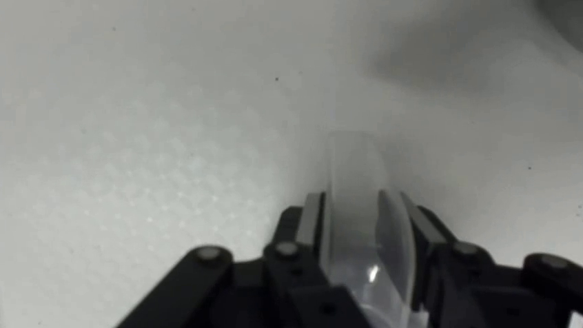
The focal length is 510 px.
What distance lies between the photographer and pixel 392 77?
0.205 m

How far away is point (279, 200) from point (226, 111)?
0.048 metres

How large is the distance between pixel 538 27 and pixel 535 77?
1.9 centimetres

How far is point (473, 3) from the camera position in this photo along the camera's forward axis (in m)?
0.191

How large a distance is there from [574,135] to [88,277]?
239mm

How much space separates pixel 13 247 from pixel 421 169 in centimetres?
21.4

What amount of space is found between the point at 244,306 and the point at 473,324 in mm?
50

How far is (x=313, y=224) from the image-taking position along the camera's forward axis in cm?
14.6

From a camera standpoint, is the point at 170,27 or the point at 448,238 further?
the point at 170,27

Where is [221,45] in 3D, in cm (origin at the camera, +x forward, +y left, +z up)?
(20.7, 2.9, 4.9)

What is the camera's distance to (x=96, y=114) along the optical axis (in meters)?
0.225

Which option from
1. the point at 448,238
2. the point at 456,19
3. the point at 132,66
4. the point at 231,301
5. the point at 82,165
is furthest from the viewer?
the point at 82,165

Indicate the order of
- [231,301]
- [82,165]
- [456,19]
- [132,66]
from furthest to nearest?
1. [82,165]
2. [132,66]
3. [456,19]
4. [231,301]

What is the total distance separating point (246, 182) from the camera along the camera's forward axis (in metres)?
0.231

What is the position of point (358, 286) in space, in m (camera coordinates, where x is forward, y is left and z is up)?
(0.162, -0.021, -0.039)

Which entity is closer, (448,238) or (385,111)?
(448,238)

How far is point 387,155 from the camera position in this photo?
0.218 meters

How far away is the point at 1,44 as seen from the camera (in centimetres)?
21.6

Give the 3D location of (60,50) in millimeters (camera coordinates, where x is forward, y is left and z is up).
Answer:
(215, 101, 49)

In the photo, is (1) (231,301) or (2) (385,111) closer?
(1) (231,301)

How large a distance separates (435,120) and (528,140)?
3.7 centimetres

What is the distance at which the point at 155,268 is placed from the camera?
0.846 ft

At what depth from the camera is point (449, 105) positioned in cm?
20.7
